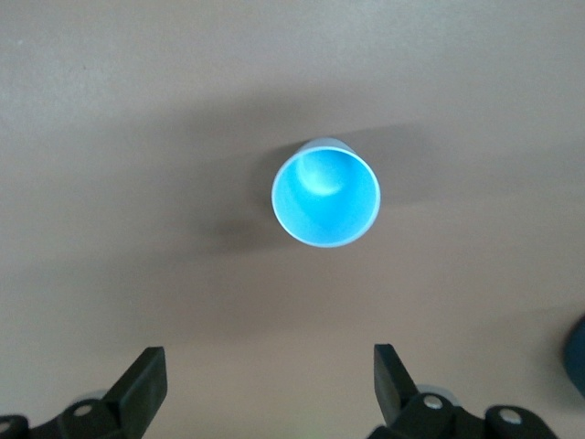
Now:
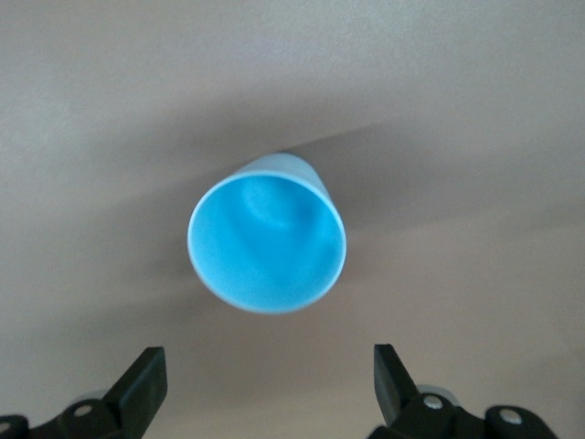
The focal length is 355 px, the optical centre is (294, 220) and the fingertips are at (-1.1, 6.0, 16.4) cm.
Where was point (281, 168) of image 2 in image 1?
[340, 146]
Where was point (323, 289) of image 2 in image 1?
[354, 234]
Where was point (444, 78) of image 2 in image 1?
[453, 91]
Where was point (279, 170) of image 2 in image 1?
[339, 147]
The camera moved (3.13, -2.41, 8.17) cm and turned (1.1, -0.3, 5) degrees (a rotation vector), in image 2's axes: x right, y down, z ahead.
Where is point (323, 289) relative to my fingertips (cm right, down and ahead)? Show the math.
Match in image 1: (354, 234)
Lens distortion: small
With the camera's turn undone = (354, 234) rotated by (-1.1, 0.3, -5) degrees = (357, 235)
Disparity in y = 235 − 289 = -54 px
Pixels from centre = 235 − 220 = 15 px
Depth = (focal length × move down − pixels from centre × move ahead) ÷ disparity = (355 × (-2.41) − 15 × 8.17) ÷ (-54) = (-855.55 − 122.55) ÷ (-54) = -978.1 ÷ (-54) = 18.1 cm
Right of the camera = (x − centre x) × depth ÷ focal length = (323 − 294) × 18.1 ÷ 355 = 1.5 cm
Down from the camera = (y − centre y) × depth ÷ focal length = (289 − 220) × 18.1 ÷ 355 = 3.5 cm
From the fingertips = (right, down, depth) − fingertips = (1.5, 3.5, 18.1) − (-1.1, 6.0, 16.4) = (2.6, -2.5, 1.7) cm
Would the fingertips close on that exact spot? no
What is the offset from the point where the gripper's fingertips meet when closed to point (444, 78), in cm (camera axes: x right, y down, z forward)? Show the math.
Match in image 1: (453, 91)
Lens distortion: small, but the point shifts too little to triangulate reliably
Depth ≈ 20.2 cm
Right of the camera = (x − centre x) × depth ÷ focal length = (444 − 294) × 20.2 ÷ 355 = 8.5 cm
Down from the camera = (y − centre y) × depth ÷ focal length = (78 − 220) × 20.2 ÷ 355 = -8.1 cm
From the fingertips = (right, down, depth) − fingertips = (8.5, -8.1, 20.2) − (-1.1, 6.0, 16.4) = (9.6, -14.1, 3.8) cm
Would the fingertips close on that exact spot? no
